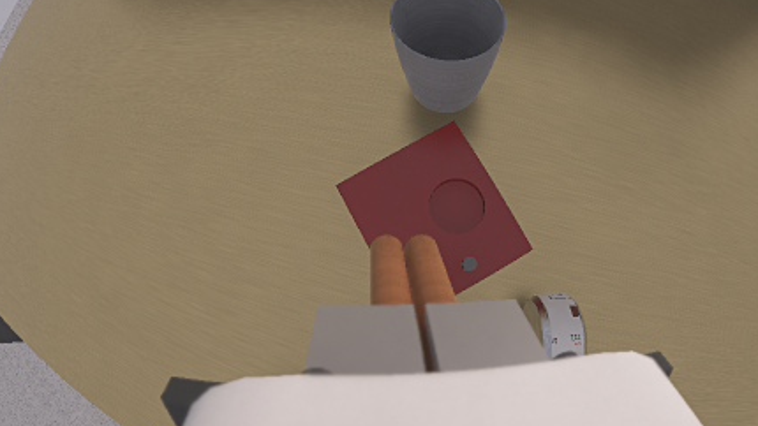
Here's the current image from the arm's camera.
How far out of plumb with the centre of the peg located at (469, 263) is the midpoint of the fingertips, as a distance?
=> 1.7 inches
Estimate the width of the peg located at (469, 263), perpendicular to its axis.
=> 0.5 inches
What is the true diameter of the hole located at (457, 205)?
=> 2.0 inches
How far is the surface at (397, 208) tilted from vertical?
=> 90 deg
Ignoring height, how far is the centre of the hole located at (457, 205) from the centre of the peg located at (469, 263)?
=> 2.1 inches
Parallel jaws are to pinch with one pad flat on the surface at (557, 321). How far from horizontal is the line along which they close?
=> 55 deg
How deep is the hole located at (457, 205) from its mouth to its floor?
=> 0.4 inches
